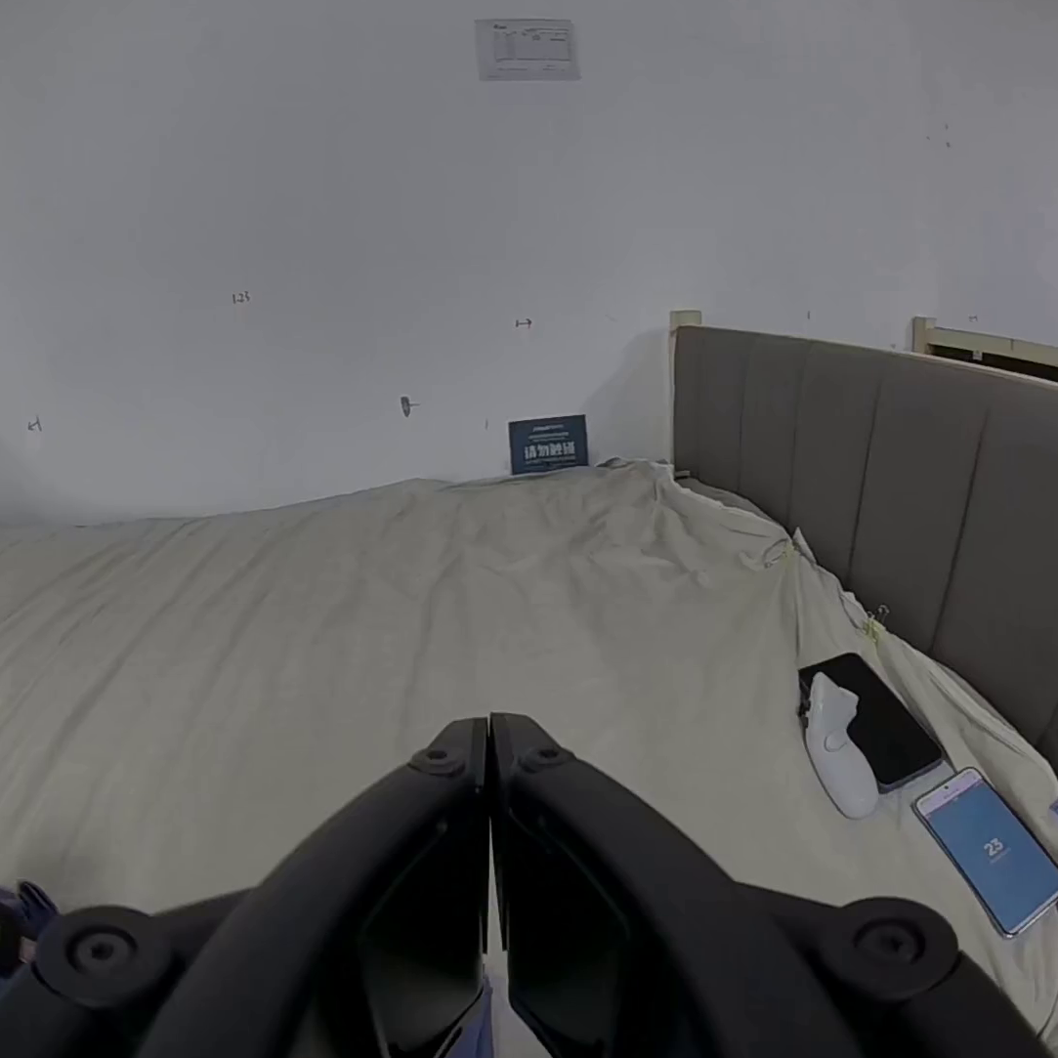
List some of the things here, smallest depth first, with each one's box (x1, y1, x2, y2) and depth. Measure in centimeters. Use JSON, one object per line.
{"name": "white plastic device", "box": [805, 673, 878, 819], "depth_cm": 34.7}
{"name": "black tablet", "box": [799, 653, 945, 791], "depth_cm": 35.8}
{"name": "dark blue box", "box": [509, 415, 589, 475], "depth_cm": 125.0}

